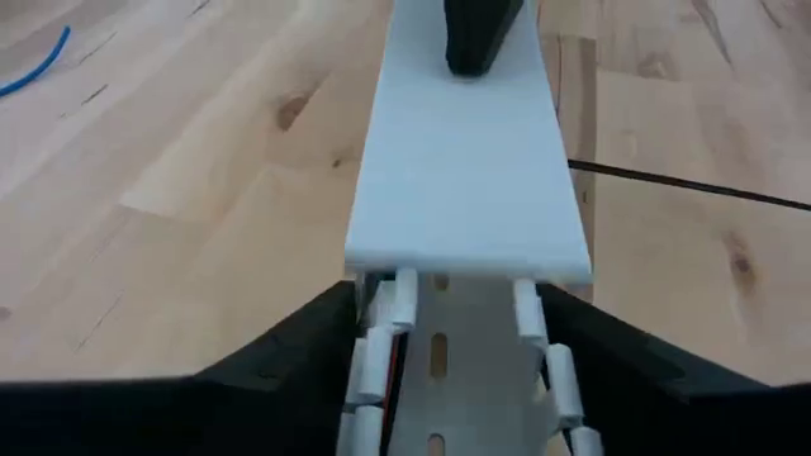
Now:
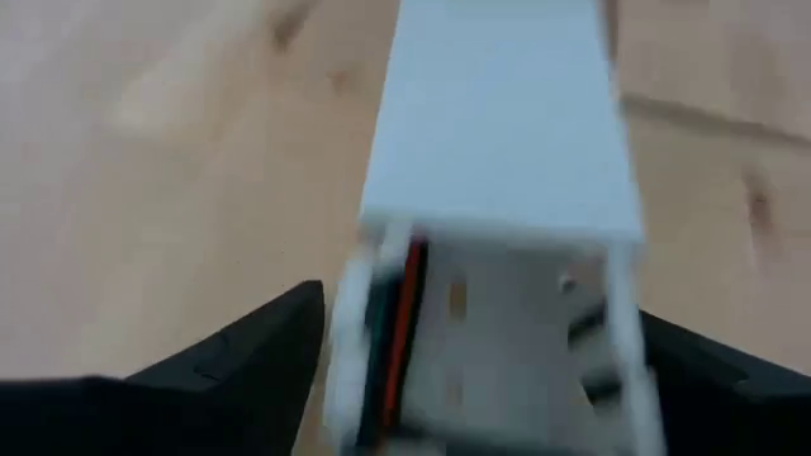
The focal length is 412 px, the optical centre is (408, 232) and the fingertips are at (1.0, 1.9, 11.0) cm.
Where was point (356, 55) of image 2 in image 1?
[353, 132]
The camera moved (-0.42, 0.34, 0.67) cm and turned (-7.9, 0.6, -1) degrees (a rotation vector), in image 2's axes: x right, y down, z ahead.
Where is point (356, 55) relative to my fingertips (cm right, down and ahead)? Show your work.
In image 1: (353, 132)
Lens distortion: small, but the point shifts too little to triangulate reliably
Estimated depth ≈ 16.9 cm
Right of the camera = (x − centre x) × depth ÷ focal length = (356 − 408) × 16.9 ÷ 412 = -2.1 cm
Down from the camera = (y − centre y) × depth ÷ focal length = (55 − 232) × 16.9 ÷ 412 = -7.3 cm
From the fingertips = (right, down, depth) − fingertips = (-2.1, -7.3, 16.9) − (1.0, 1.9, 11.0) = (-3.1, -9.2, 5.9) cm
Would the fingertips close on that exact spot? no
